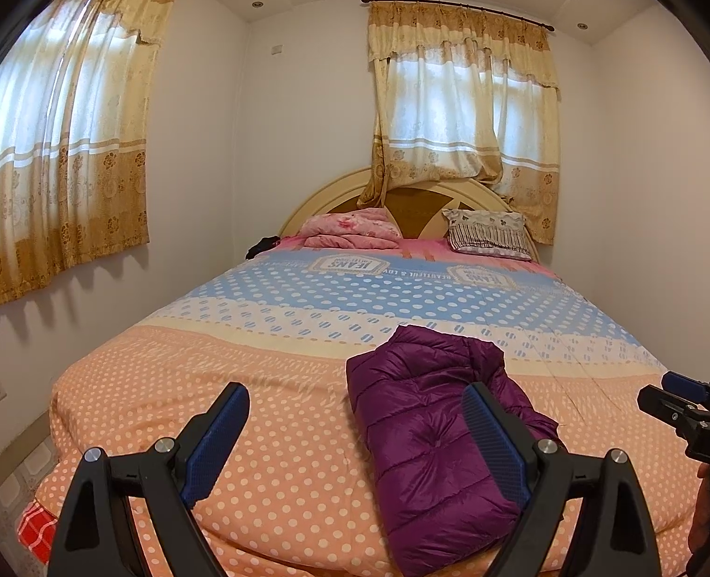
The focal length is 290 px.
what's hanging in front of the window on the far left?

it's a cream and gold patterned curtain.

depth of the purple puffer jacket @ <426, 431>
I need it in cm.

28 centimetres

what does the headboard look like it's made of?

it looks like it's made of wood.

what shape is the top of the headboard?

it's a rounded arch, like a half circle.

Could you figure out which of the patterned pillow @ <489, 235> and the point at <396, 216> is farther away?

the point at <396, 216>

